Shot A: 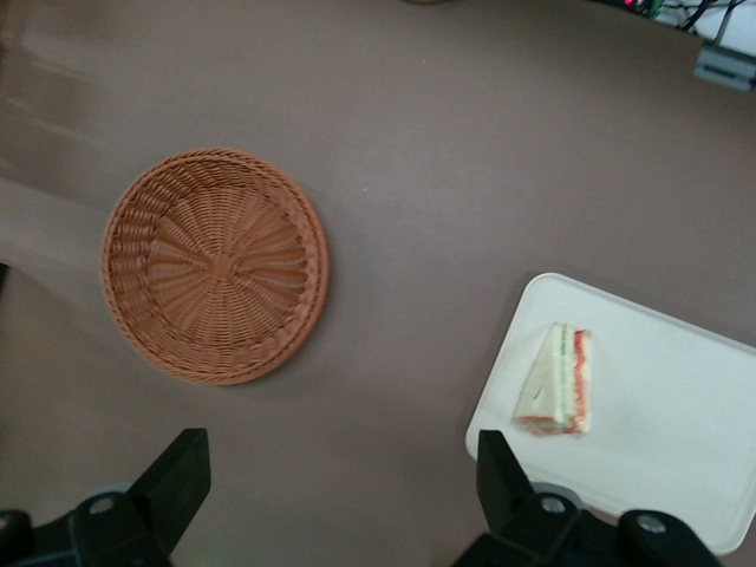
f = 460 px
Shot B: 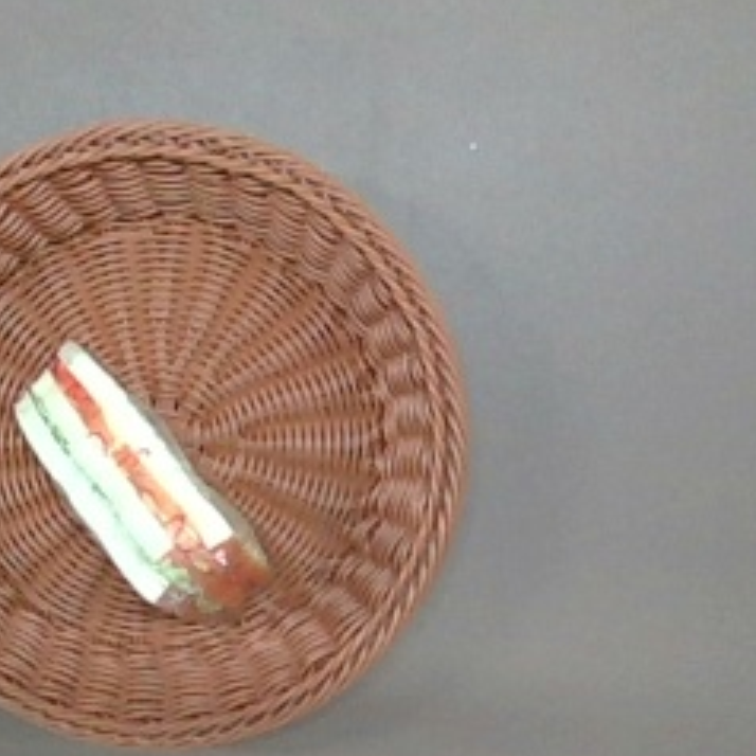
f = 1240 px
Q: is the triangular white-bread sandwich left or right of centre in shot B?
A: left
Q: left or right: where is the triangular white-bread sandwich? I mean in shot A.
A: right
